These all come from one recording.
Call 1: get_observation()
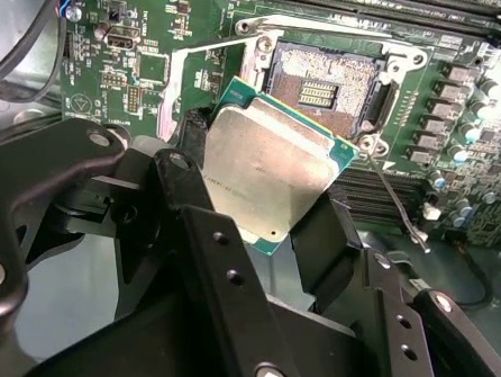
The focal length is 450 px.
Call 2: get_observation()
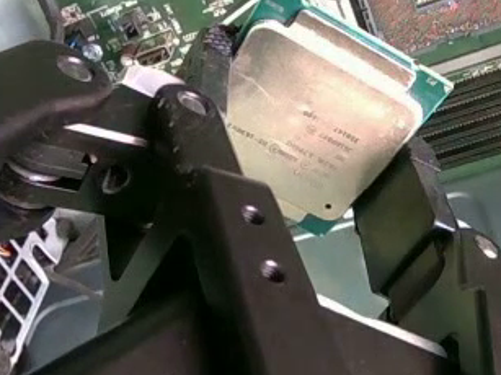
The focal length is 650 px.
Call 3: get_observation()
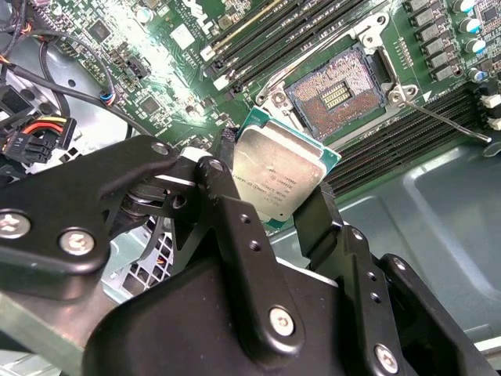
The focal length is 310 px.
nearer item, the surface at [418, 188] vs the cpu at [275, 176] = cpu at [275, 176]
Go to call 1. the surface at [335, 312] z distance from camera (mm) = 115
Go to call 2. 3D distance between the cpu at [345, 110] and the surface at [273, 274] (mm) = 66
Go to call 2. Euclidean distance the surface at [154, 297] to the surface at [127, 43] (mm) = 172
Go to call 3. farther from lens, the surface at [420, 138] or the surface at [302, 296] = surface at [420, 138]
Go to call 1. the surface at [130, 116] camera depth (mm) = 257
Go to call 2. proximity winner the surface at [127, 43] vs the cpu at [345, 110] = cpu at [345, 110]
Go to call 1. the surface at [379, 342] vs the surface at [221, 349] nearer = surface at [221, 349]
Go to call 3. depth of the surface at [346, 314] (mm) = 84
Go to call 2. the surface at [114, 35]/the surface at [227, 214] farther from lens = surface at [114, 35]
